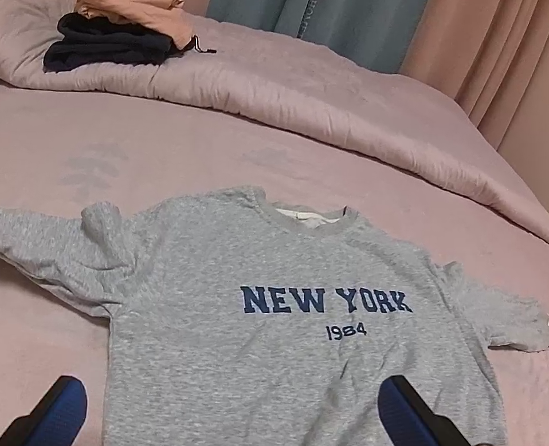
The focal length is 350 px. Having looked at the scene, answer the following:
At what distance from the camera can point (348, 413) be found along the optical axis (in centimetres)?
25.9

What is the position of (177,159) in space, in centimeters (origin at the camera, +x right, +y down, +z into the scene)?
(-14.0, -9.7, 50.4)

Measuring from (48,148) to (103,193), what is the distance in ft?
0.493

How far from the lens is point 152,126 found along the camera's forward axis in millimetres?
568

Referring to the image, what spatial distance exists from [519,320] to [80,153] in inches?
29.45

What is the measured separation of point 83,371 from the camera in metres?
0.227

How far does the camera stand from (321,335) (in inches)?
13.01

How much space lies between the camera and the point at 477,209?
30.50 inches

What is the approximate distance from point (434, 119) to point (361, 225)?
0.759 meters

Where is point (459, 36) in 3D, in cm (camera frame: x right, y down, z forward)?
(83.2, -86.3, 125.7)

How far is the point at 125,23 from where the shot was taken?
0.590 m

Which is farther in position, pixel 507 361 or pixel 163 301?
pixel 507 361

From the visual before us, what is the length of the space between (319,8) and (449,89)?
68.6 centimetres

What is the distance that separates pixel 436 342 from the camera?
1.232ft

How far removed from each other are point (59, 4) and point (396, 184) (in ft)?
3.187

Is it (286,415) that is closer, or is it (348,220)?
(286,415)

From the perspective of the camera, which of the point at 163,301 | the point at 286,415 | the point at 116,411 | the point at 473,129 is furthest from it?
the point at 473,129

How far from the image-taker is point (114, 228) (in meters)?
0.321

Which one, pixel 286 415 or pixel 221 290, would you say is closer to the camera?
pixel 286 415

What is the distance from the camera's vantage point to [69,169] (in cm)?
41.5

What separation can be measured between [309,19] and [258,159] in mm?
1007

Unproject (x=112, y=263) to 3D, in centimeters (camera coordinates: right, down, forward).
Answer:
(-15.5, 3.5, 31.0)

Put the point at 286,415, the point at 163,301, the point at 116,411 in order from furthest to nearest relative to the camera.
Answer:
the point at 163,301, the point at 286,415, the point at 116,411
